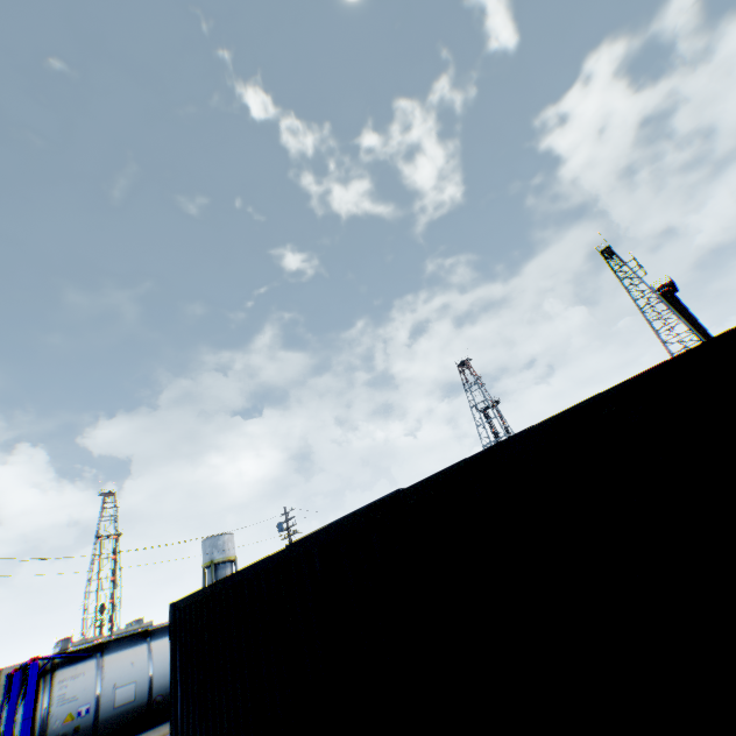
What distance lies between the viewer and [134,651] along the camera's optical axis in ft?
41.6

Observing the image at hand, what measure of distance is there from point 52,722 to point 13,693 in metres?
5.24

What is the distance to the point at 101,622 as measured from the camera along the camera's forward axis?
2849 inches

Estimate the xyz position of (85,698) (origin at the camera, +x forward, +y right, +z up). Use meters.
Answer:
(11.26, -8.95, -11.09)

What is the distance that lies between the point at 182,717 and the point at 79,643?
89.6m

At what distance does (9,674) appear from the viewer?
15.2 meters

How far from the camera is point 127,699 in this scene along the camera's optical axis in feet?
38.8

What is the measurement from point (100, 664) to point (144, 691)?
1.76 m

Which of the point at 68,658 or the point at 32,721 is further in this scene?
the point at 68,658

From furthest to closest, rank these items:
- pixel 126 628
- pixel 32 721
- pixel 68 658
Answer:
pixel 126 628 → pixel 68 658 → pixel 32 721

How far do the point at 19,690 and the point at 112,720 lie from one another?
3794mm

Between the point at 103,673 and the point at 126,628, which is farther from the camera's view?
the point at 126,628

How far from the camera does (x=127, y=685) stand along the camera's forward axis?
11989 mm

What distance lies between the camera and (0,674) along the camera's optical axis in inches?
804

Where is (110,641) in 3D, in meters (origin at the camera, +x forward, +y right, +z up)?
(12.88, -9.28, -10.53)

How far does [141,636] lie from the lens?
1327cm

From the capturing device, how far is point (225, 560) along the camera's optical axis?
4695 centimetres

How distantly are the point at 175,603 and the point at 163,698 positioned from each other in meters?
8.55

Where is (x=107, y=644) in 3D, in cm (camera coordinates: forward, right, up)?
(1266, -921, -1048)

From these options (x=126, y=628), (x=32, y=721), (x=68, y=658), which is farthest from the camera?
(x=126, y=628)

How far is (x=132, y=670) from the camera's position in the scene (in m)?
12.3

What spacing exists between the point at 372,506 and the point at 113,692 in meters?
14.6
